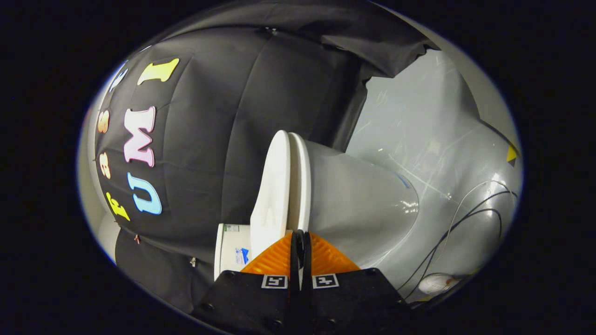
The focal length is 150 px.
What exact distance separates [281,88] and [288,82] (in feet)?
0.161

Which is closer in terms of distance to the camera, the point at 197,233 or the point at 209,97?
the point at 209,97

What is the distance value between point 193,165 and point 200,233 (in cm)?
57.8

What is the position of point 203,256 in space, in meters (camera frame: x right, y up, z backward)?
(-0.836, -0.806, -0.899)

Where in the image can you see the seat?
[301,182]

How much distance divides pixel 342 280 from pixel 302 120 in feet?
2.342

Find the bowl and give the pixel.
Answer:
(358, 199)

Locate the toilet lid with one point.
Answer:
[273,195]

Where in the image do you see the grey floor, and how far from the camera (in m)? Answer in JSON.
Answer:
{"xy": [419, 121], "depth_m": 0.390}

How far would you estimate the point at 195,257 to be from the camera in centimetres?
87.9

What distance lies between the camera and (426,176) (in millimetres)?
360

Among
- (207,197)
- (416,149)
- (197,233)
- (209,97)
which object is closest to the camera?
(416,149)

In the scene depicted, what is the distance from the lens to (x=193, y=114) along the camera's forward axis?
1.681ft

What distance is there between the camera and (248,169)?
71.6 centimetres

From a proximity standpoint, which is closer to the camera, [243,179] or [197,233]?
[243,179]

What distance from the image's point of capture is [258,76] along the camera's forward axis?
0.519m

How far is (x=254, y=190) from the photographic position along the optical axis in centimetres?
77.7

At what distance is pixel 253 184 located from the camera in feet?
2.493

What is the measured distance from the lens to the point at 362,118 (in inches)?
25.79

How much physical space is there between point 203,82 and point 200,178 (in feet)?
1.794

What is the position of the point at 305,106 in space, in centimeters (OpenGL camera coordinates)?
(1.7, 36.2, -65.0)
